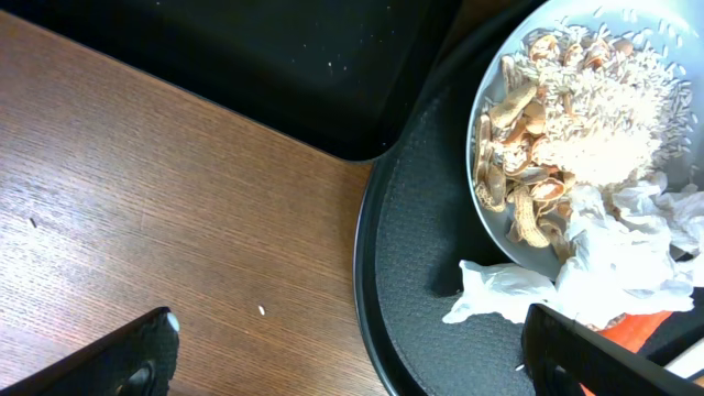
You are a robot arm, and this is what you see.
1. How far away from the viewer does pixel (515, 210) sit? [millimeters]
226
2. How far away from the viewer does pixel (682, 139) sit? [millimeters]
233
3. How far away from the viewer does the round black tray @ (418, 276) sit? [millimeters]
245
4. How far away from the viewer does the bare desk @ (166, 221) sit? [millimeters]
229
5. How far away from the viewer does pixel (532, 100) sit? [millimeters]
209
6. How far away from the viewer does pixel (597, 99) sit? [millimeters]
207
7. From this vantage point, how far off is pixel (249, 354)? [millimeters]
253
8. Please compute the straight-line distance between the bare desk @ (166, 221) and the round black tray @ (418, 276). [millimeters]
170
